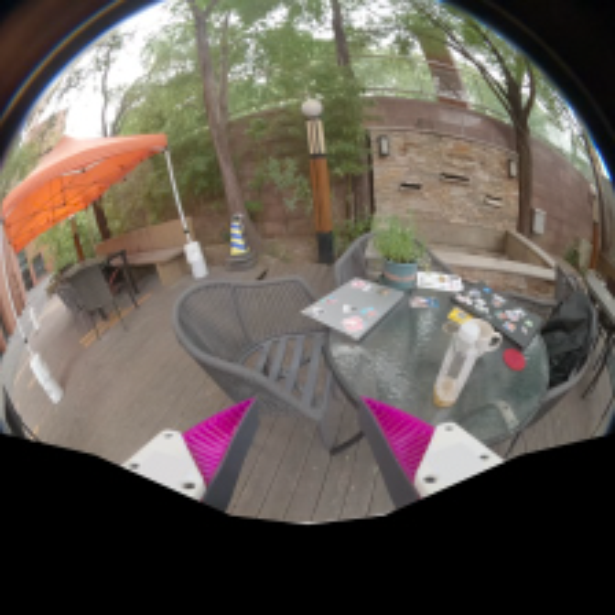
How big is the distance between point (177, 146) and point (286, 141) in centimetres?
170.1

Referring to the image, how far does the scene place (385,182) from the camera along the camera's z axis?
295.8cm

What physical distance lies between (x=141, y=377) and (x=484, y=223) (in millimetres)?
4543

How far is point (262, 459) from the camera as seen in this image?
113.9 centimetres

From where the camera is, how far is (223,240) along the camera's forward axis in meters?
3.412

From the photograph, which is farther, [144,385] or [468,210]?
[468,210]

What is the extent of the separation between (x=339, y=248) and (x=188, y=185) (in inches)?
101.07

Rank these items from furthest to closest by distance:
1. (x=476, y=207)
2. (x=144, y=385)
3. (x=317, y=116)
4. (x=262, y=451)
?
(x=476, y=207), (x=317, y=116), (x=144, y=385), (x=262, y=451)

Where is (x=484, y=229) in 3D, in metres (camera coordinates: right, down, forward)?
(2.540, -1.113, 2.628)

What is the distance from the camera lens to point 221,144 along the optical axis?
7.888 ft

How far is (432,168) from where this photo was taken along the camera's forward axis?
2594 millimetres

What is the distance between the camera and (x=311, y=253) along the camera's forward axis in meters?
3.254

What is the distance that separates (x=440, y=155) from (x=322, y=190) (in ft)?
6.068

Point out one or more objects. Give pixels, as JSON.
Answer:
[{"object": "round glass patio table", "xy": [426, 336]}, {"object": "orange parasol", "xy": [83, 188]}, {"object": "dark bag", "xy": [569, 330]}, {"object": "clear plastic bottle", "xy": [468, 363]}, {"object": "small cup", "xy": [509, 358]}, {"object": "grey wicker chair", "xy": [253, 336]}]

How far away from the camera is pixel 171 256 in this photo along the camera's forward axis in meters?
2.810

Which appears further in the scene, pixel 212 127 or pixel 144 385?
pixel 212 127

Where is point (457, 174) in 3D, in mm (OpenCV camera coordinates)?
(2075, -1847, 2479)

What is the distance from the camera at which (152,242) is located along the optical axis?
3.148m
